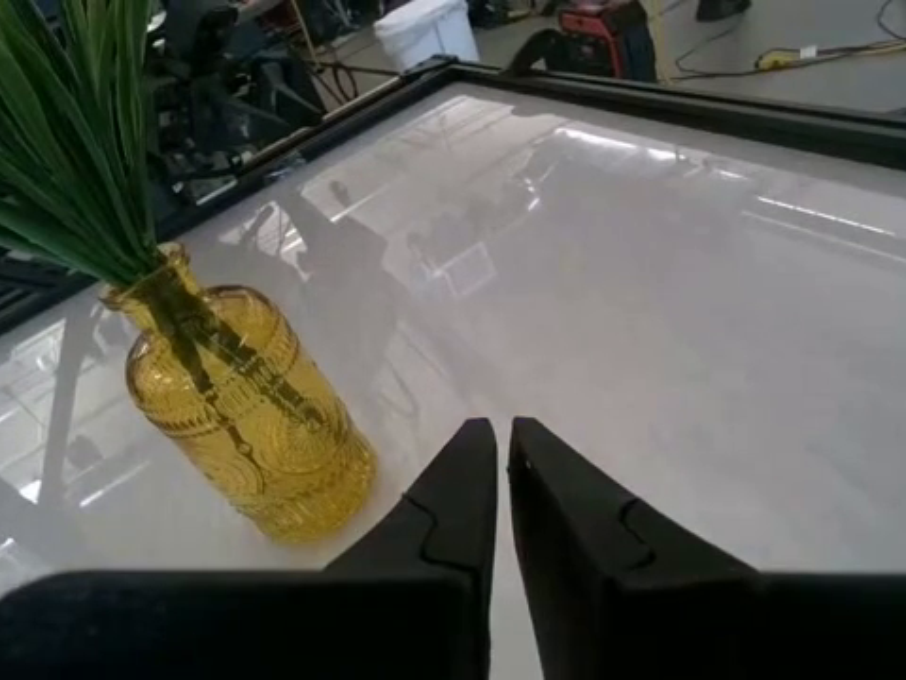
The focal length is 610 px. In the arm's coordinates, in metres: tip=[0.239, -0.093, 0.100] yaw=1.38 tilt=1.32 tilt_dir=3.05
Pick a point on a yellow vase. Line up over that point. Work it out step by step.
Yellow vase: pixel (231, 388)
Going straight down, the gripper lands: below the image
Offset right in the image ≈ -0.103 m
Offset up in the image ≈ 0.087 m
Image right, in the arm's axes = (cos(yaw), sin(yaw)) = (cos(1.38), sin(1.38)) = (0.190, 0.982)
Image up, in the arm's axes = (-sin(yaw), cos(yaw)) = (-0.982, 0.190)
Move = offset right * image right + offset up * image up = -0.103 * (0.190, 0.982) + 0.087 * (-0.982, 0.190) = (-0.105, -0.085) m
Target = tip + move = (0.239, -0.093) + (-0.105, -0.085) = (0.134, -0.178) m
Length of the move = sqrt((-0.105)^2 + (-0.085)^2) = 0.135 m
Lined up before the move (within 0.02 m)? 0.135 >= 0.02, so no
